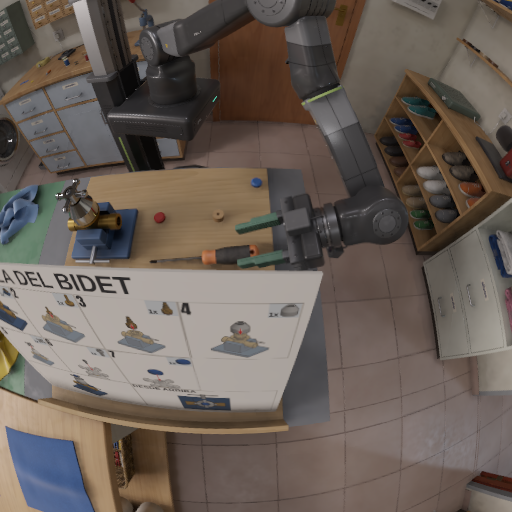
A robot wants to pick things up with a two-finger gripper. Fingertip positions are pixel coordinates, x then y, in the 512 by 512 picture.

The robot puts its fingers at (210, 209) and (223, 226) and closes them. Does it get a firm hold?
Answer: Yes

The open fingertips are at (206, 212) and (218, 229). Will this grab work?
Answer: No

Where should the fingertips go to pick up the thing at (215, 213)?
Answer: [[207, 218], [229, 216]]

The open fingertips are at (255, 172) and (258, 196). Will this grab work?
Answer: Yes

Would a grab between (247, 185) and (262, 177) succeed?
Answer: Yes

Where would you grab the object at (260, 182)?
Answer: [[255, 192], [257, 176]]

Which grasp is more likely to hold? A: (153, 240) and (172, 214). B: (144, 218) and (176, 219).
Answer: B

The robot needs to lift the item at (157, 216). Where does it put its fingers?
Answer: [[150, 224], [170, 213]]

